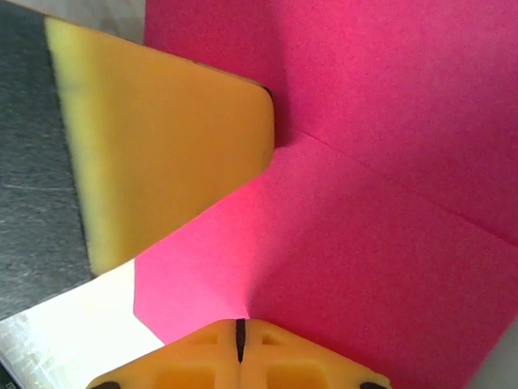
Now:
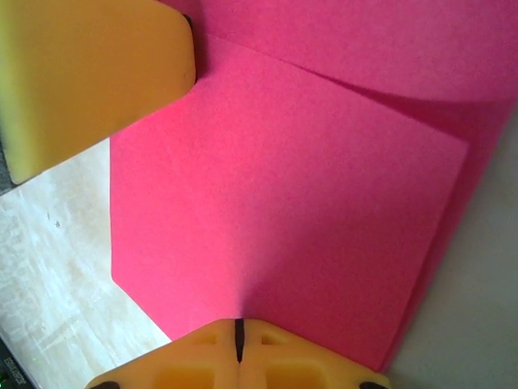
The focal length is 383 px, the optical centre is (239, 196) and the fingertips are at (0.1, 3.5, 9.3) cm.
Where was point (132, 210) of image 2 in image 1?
[162, 254]
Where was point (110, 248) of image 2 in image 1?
[133, 286]
